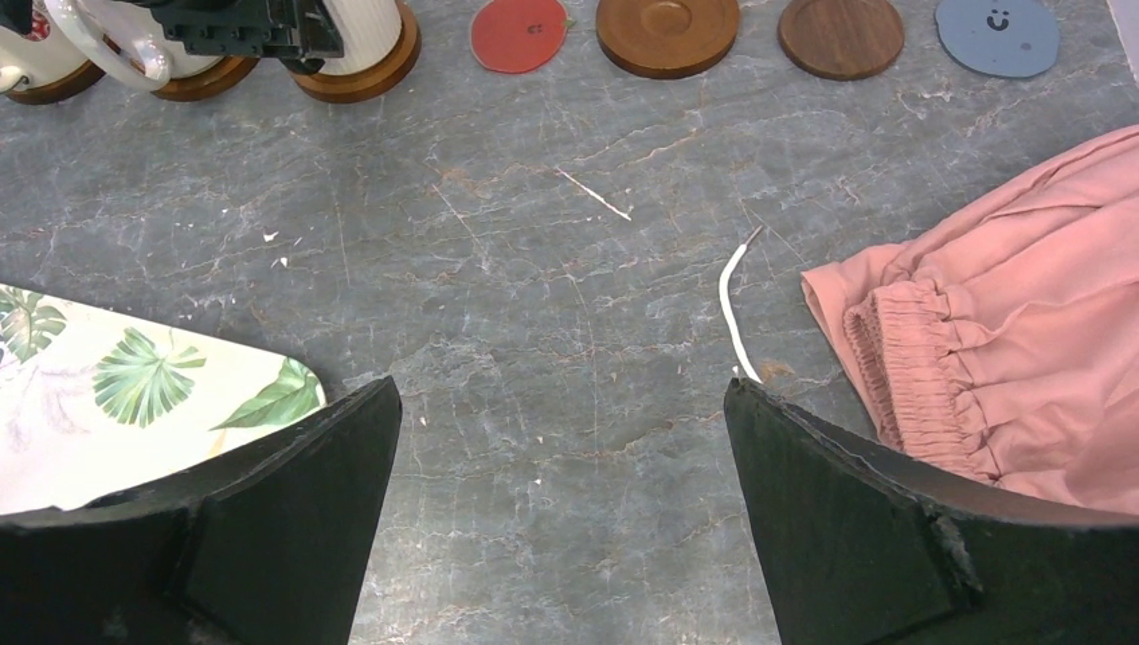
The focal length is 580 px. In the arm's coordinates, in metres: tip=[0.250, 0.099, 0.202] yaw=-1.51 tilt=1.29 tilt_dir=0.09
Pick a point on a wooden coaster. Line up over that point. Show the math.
Wooden coaster: at (363, 83)
Spot straight below the gripper: (596, 487)
Offset right in the image ≈ -0.172 m
Offset up in the image ≈ 0.299 m
Image right, in the arm's axes = (cos(yaw), sin(yaw)) = (cos(-1.51), sin(-1.51)) = (0.061, -0.998)
Image up, in the arm's axes = (-sin(yaw), cos(yaw)) = (0.998, 0.061)
Move = offset right × image right + offset up × image up = -0.172 × (0.061, -0.998) + 0.299 × (0.998, 0.061) = (0.288, 0.190) m
New position = tip + move = (0.250, 0.099) + (0.288, 0.190) = (0.538, 0.289) m
Length of the move = √(0.288² + 0.190²) = 0.345 m
Lined up before the move (within 0.02 m)? 0.345 ≥ 0.02, so no
